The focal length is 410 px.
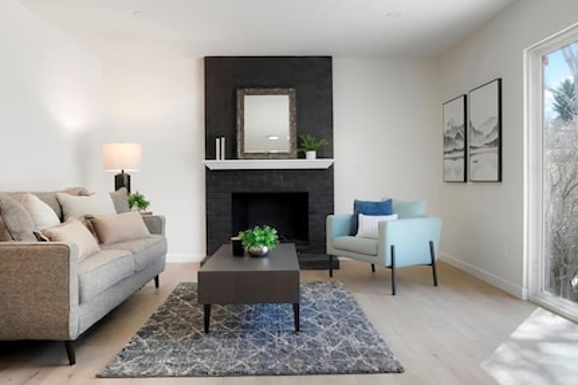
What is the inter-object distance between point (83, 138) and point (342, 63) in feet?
11.0

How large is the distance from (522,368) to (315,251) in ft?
10.1

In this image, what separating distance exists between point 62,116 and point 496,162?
4.43 meters

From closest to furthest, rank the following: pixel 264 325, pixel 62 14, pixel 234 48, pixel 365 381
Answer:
pixel 365 381 → pixel 264 325 → pixel 62 14 → pixel 234 48

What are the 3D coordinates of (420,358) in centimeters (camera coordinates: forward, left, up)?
(235, -75, -95)

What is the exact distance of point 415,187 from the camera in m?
5.43

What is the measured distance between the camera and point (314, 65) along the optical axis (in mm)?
5167

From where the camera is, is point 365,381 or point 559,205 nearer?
point 365,381

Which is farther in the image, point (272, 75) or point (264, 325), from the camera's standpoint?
point (272, 75)

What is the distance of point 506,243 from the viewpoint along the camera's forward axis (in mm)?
3810

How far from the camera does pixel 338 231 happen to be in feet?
14.3

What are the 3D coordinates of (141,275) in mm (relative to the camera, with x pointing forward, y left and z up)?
(3353, 1223, -685)

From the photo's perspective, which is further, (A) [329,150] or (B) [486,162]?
(A) [329,150]

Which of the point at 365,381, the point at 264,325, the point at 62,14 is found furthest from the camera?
the point at 62,14

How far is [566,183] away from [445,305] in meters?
1.33

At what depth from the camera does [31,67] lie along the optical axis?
12.1 feet

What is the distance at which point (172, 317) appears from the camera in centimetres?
309

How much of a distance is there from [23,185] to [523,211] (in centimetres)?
438

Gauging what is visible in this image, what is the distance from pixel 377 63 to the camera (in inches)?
211

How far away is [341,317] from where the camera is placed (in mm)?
3041

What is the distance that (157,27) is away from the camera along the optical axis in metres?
4.03

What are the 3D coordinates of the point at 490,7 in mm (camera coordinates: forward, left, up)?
(3680, -1821, 1682)

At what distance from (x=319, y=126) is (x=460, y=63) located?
1.79 m
